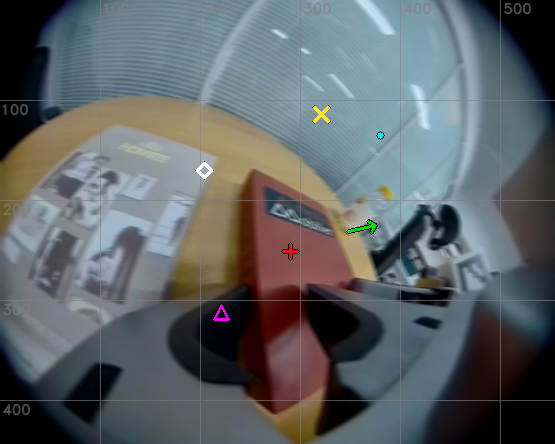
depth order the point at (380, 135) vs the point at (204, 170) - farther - the point at (380, 135)
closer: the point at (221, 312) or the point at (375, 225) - the point at (221, 312)
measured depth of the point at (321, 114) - 55.7 cm
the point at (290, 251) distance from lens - 10.7 cm
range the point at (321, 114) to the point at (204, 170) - 73.7 cm
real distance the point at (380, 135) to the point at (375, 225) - 115.6 cm
